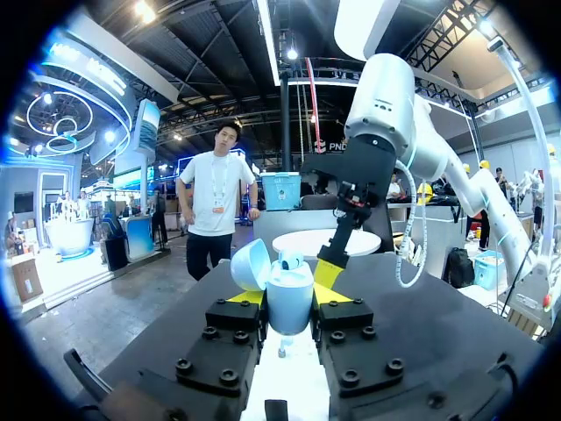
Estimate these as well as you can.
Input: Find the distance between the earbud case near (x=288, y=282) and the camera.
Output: About 9.3 cm.
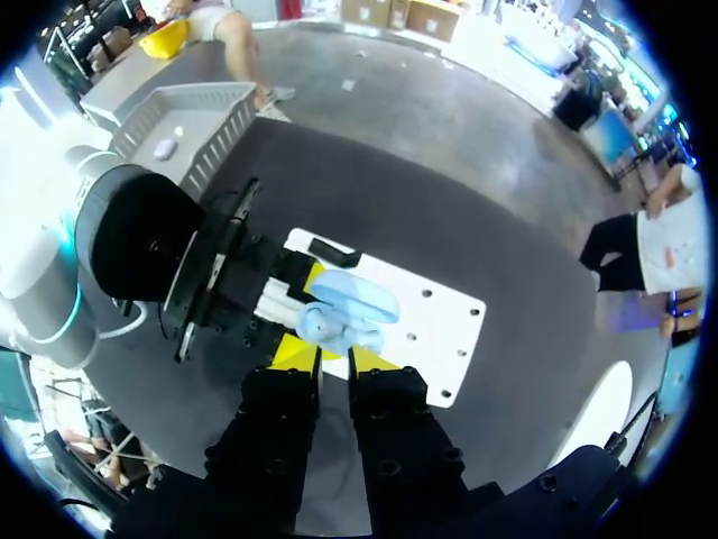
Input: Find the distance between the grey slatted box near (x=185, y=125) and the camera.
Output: About 36.9 cm.
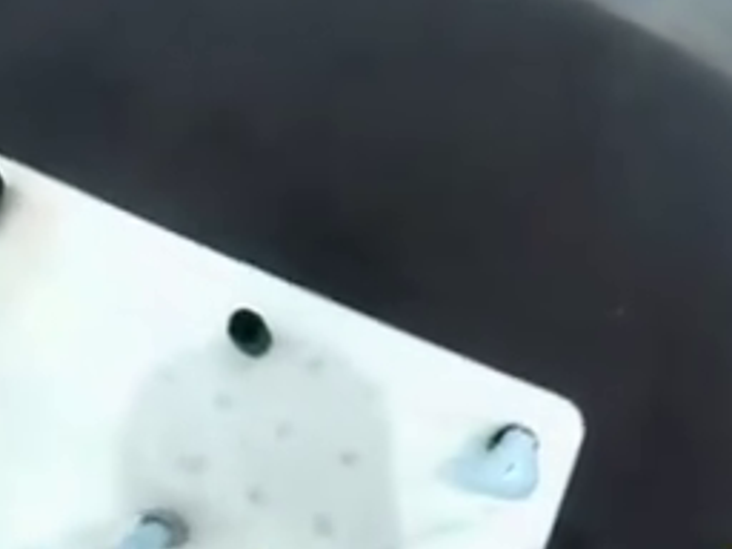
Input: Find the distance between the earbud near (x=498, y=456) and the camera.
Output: About 14.8 cm.
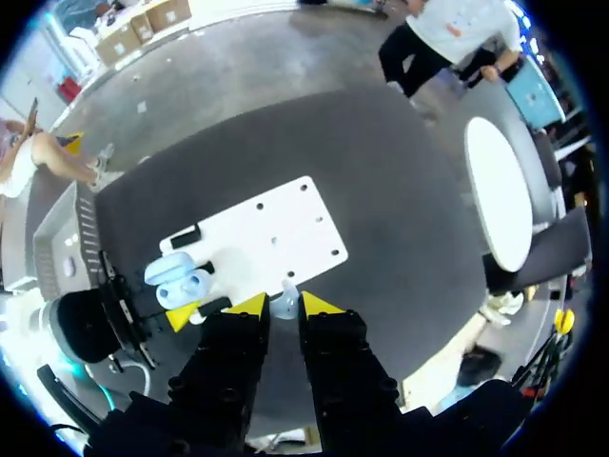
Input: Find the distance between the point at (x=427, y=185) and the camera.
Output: About 36.3 cm.
